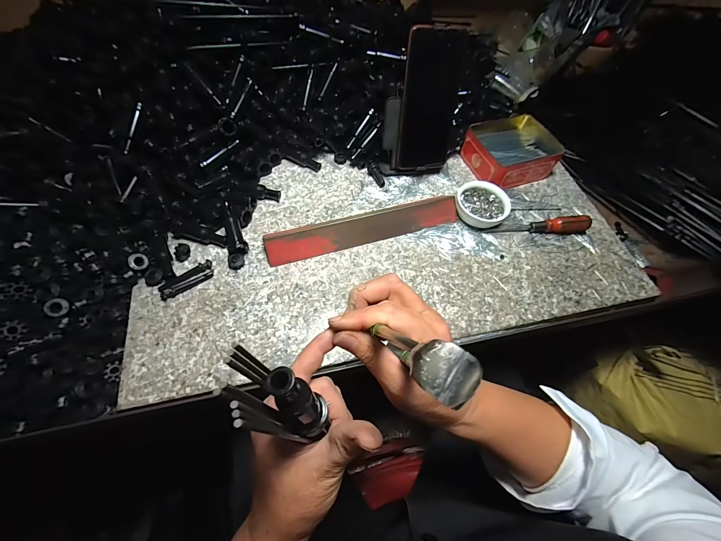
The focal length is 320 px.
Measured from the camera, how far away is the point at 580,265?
43.0 cm

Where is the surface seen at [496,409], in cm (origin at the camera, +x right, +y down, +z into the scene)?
(11.0, 11.3, 25.7)

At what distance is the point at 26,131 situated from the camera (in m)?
0.391

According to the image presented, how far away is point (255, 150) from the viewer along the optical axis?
0.457m

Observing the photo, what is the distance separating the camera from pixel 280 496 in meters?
0.187

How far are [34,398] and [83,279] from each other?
121mm

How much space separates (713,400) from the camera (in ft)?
1.862

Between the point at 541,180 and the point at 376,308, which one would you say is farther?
the point at 541,180

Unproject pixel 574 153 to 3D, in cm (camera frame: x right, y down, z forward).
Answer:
(38.0, -20.8, 56.7)

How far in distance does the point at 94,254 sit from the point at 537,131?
64.0 centimetres

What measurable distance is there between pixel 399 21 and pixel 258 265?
469 mm

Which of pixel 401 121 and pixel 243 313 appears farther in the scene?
pixel 401 121

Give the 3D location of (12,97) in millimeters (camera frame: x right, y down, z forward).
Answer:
(-439, -219, 402)

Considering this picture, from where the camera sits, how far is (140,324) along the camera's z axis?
34.1 cm

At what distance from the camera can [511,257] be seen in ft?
1.403

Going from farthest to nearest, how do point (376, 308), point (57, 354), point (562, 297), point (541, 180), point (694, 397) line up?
point (694, 397) → point (541, 180) → point (562, 297) → point (57, 354) → point (376, 308)

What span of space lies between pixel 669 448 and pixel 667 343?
0.687 ft

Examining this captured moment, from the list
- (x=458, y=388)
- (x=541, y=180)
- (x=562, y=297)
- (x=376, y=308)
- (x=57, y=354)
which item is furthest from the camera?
(x=541, y=180)

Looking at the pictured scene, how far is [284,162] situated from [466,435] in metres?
0.430

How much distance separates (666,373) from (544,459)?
533mm

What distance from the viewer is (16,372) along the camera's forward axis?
297 millimetres

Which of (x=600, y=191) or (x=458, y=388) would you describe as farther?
(x=600, y=191)

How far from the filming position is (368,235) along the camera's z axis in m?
0.422
